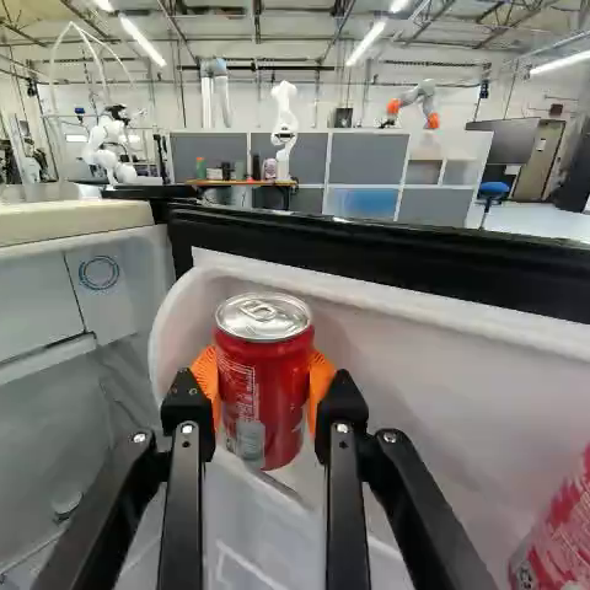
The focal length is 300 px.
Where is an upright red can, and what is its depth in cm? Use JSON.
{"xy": [263, 375], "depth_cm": 16.2}
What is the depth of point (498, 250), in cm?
13.9
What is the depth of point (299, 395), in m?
0.177
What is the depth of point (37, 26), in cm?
624.9
